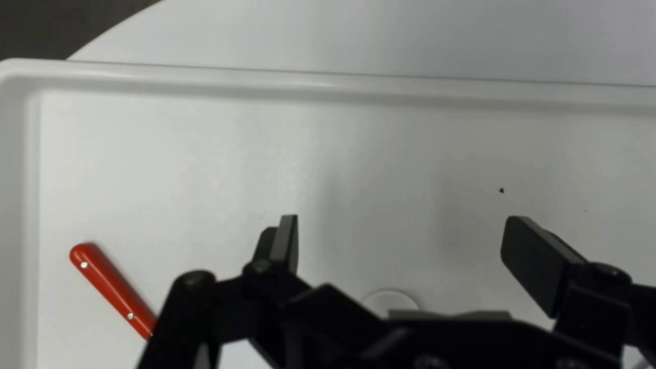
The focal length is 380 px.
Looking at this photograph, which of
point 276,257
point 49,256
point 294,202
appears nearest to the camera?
point 276,257

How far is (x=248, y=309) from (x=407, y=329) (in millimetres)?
48

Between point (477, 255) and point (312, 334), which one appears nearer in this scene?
point (312, 334)

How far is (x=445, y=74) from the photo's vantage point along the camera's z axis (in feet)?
0.878

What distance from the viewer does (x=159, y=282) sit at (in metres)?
0.286

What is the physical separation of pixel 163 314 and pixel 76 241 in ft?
0.831

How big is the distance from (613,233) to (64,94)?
1.350 feet

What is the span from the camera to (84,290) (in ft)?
0.961

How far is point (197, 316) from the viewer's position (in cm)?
9.3

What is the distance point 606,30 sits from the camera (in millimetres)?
255

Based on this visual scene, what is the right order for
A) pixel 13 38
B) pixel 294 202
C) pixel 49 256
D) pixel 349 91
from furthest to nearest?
pixel 13 38
pixel 49 256
pixel 294 202
pixel 349 91

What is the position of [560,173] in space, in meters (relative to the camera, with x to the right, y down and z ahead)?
(0.159, -0.008, 0.259)

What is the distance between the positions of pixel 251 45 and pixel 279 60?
24mm

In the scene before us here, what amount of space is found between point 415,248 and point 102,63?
26.1 cm

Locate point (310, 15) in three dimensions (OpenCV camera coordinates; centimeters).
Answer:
(-1.2, -12.3, 27.4)

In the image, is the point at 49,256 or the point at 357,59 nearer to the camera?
the point at 357,59

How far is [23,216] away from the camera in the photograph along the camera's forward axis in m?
0.297

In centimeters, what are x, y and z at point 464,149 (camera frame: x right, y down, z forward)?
(9.6, -2.5, 26.4)

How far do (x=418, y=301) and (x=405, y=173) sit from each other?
0.092 metres

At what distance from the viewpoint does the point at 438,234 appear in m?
0.267

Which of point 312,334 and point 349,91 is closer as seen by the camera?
point 312,334

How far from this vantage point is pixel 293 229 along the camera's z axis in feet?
0.473

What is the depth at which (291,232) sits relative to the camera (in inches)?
5.45
